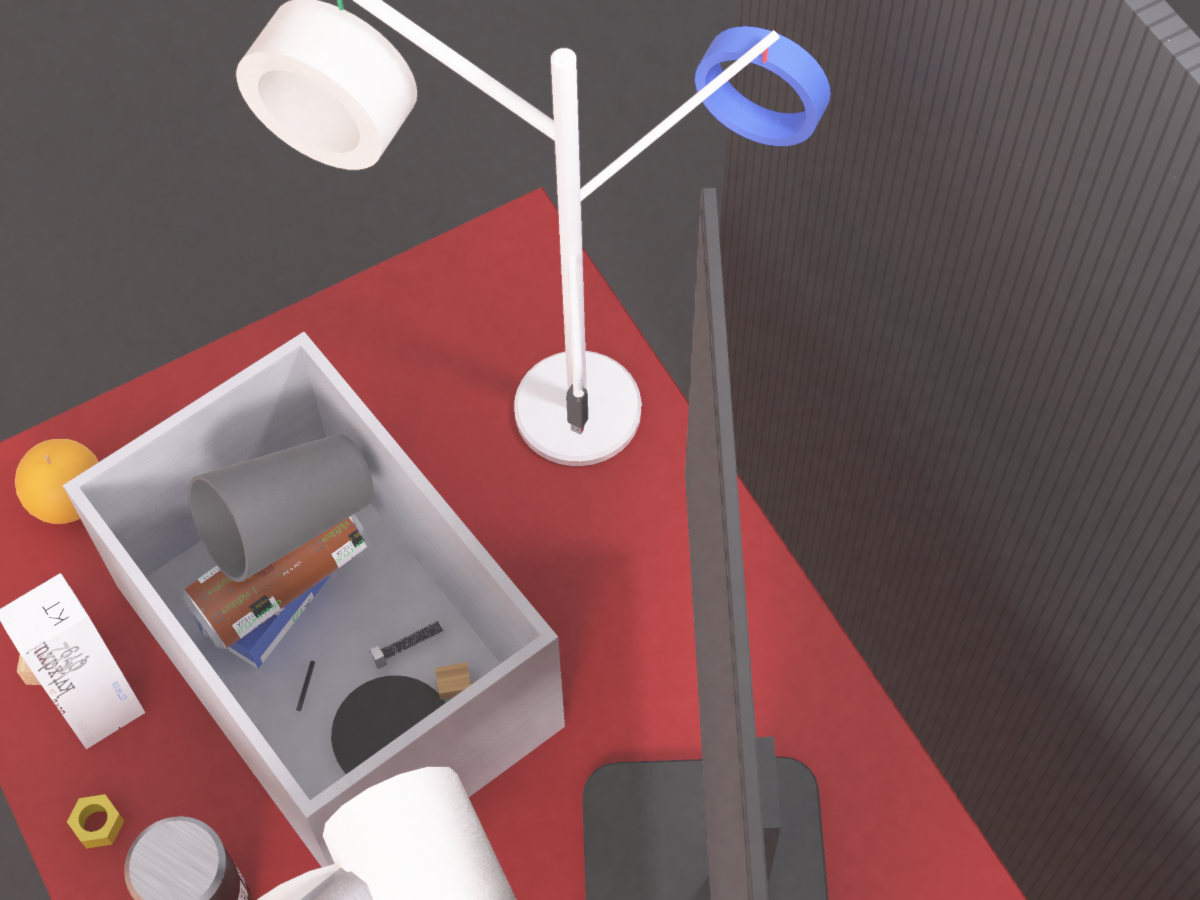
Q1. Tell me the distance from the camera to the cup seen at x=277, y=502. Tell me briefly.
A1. Close to 4.5 feet.

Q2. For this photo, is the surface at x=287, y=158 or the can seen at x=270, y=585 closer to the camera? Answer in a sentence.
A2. The can seen at x=270, y=585 is nearer the lens.

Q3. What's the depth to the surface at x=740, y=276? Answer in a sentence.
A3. I'd say 6.4 feet.

